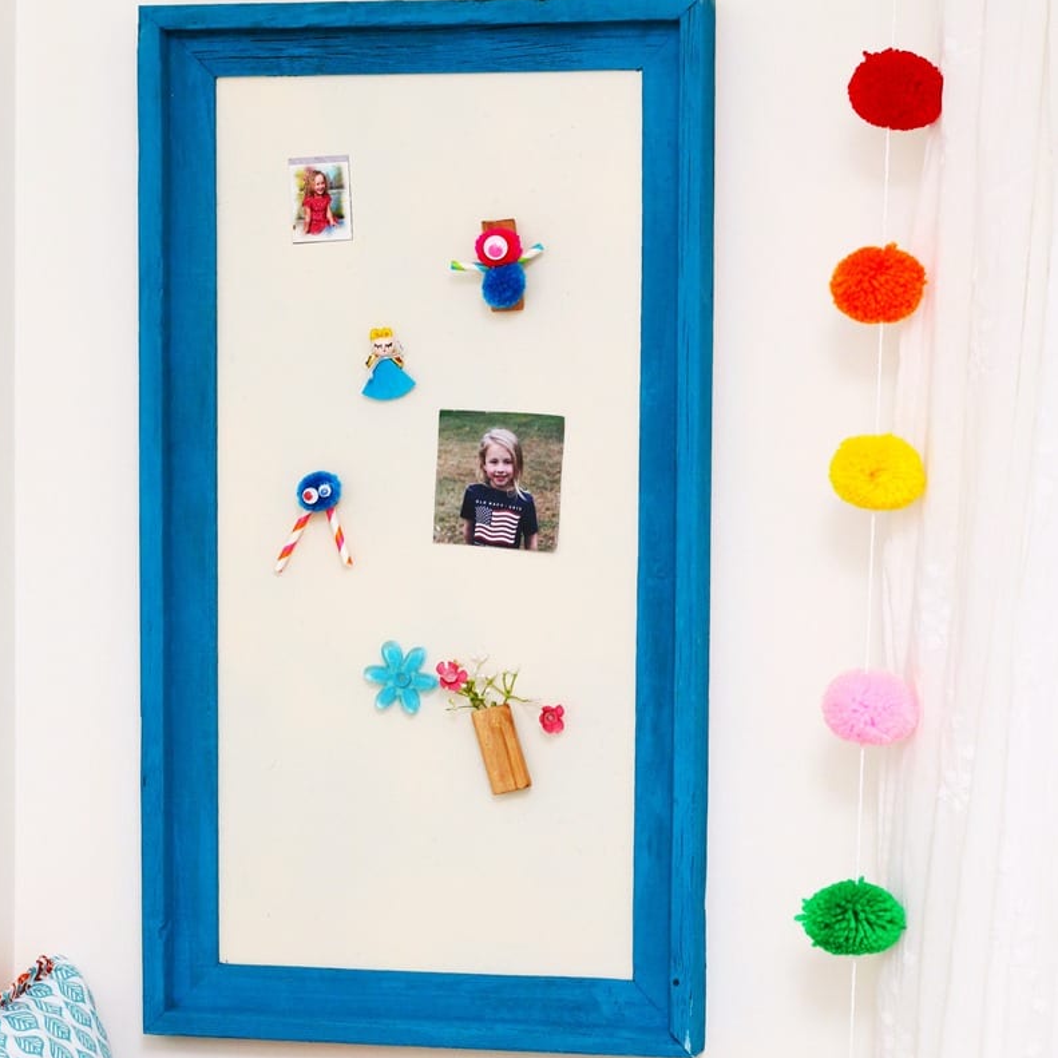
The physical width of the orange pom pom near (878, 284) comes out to 0.07 m.
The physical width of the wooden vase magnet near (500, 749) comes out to 0.03 m.
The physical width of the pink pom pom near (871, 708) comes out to 0.08 m.
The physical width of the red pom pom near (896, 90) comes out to 0.07 m.
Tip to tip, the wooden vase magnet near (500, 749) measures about 0.07 m.
